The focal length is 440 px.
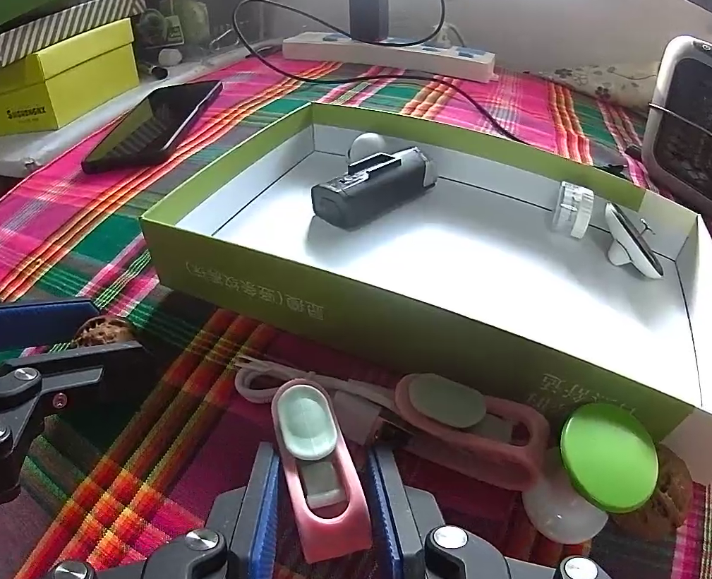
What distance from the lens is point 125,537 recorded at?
99 millimetres

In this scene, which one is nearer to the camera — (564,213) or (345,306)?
(345,306)

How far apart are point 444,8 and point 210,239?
0.56 metres

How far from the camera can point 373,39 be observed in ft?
1.51

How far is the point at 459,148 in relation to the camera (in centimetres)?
22.9

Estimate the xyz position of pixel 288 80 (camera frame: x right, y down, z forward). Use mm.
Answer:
(-64, -215, 405)

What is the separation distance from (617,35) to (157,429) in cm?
65.9

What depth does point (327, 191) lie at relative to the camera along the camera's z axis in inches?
7.75

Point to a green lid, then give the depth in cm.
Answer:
[609,459], 9.3 cm

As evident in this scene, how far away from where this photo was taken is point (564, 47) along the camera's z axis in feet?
1.58

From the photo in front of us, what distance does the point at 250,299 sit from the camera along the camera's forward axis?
5.98 inches

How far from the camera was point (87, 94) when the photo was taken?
0.39 m

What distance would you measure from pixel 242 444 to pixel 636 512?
0.12 meters

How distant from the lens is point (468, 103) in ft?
1.18

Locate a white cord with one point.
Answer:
[267,382]

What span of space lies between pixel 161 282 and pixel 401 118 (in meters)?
0.15

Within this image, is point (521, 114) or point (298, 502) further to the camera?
point (521, 114)

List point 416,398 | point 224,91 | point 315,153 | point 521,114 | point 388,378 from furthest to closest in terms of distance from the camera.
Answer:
point 224,91
point 521,114
point 315,153
point 388,378
point 416,398

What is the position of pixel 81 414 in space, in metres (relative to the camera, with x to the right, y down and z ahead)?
(-0.099, 0.043, 0.130)
